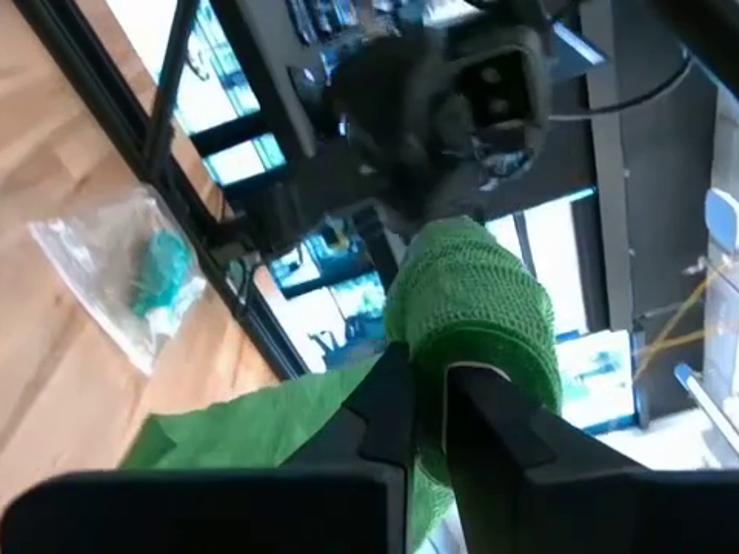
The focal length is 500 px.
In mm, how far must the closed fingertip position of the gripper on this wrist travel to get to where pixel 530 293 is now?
27

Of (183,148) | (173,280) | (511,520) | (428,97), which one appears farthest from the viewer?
(183,148)

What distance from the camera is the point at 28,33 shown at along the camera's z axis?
479 millimetres

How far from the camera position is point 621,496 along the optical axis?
0.124 ft

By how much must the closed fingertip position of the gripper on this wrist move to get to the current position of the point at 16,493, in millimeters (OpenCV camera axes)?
(-244, 122, 219)

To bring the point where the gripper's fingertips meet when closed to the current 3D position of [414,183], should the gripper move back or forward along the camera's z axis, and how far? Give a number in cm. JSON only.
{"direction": "forward", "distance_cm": 15.7}

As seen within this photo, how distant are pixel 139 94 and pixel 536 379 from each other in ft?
2.188

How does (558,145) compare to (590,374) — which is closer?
(558,145)

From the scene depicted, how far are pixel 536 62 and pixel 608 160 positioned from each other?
358.1 cm

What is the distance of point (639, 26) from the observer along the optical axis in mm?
3017

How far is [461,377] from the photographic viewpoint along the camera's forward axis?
87 mm

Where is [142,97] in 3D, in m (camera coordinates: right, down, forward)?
(-0.285, -0.225, 0.631)

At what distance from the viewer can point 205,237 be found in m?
0.654

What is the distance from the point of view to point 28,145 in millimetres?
437

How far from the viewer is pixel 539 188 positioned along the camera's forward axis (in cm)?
350.7

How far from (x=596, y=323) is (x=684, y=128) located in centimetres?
154.7

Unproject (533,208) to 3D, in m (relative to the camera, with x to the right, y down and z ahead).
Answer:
(1.179, -0.492, 3.553)

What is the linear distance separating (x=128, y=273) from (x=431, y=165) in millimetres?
365

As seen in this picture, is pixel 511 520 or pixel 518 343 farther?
pixel 518 343

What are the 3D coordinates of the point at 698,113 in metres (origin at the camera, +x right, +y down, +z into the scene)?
(2.207, -1.101, 3.267)

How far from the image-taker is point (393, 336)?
121 millimetres

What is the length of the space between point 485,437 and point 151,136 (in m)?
0.583

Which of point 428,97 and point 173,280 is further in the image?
point 173,280

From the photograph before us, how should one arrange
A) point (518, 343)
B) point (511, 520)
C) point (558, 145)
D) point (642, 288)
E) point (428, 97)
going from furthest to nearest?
point (642, 288) → point (558, 145) → point (428, 97) → point (518, 343) → point (511, 520)

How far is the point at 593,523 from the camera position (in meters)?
0.042

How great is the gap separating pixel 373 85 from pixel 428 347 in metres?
0.183

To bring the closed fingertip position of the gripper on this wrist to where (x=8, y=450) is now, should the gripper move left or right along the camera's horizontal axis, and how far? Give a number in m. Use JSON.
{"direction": "left", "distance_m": 0.252}
